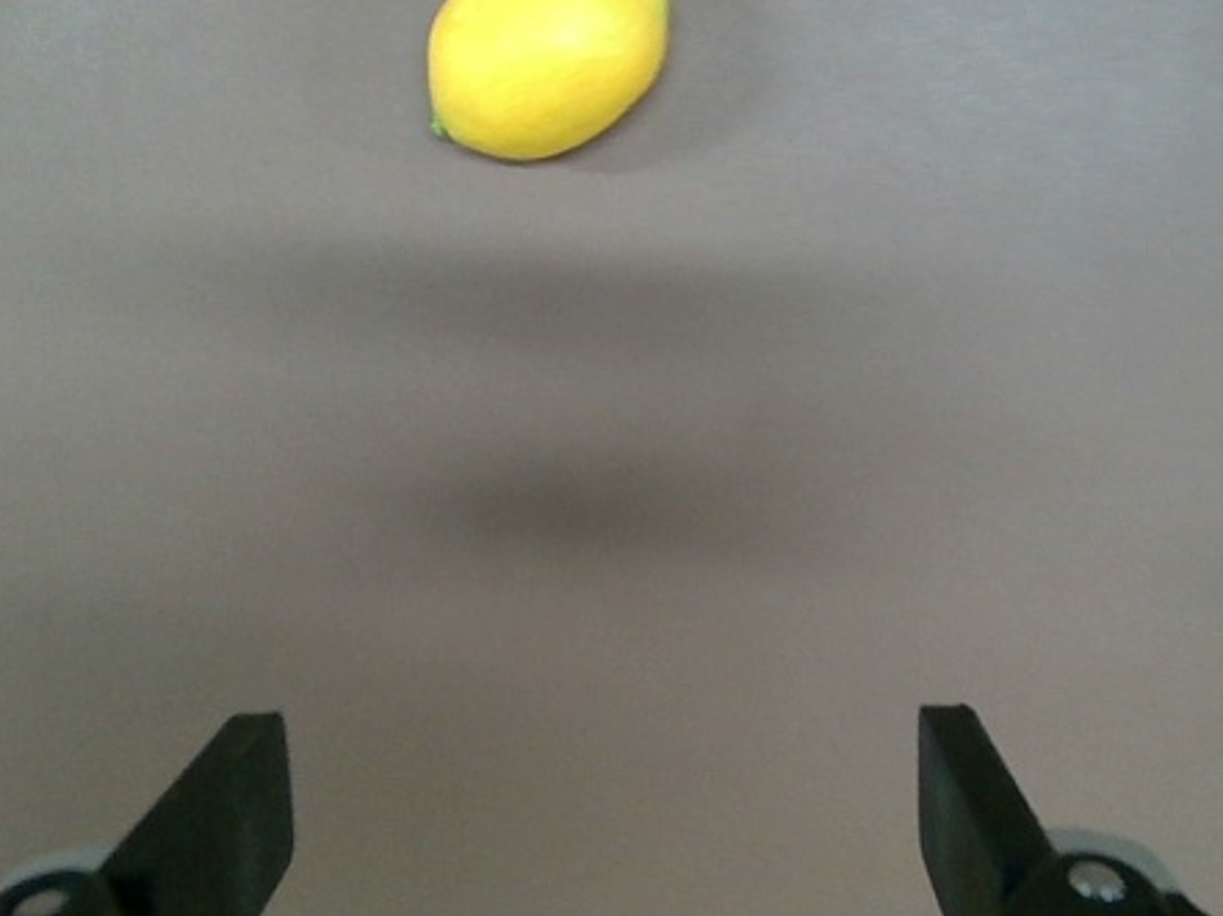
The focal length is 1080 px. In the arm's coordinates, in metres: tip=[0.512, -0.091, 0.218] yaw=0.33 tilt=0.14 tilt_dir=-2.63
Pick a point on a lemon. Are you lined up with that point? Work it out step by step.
Lemon: pixel (549, 42)
Where the gripper would land: (719, 422)
Gap right in the picture ~ -0.044 m
Gap up in the picture ~ 0.122 m
Picture right, in the arm's axes = (cos(yaw), sin(yaw)) = (cos(0.33), sin(0.33)) = (0.946, 0.324)
Picture up, in the arm's axes = (-sin(yaw), cos(yaw)) = (-0.324, 0.946)
Move = gap right * picture right + gap up * picture up = -0.044 * (0.946, 0.324) + 0.122 * (-0.324, 0.946) = (-0.081, 0.101) m
New position = tip + move = (0.512, -0.091) + (-0.081, 0.101) = (0.431, 0.010) m
Length of the move = sqrt((-0.081)**2 + 0.101**2) = 0.129 m
Lined up (within 0.02 m)? 0.129 >= 0.02, so no
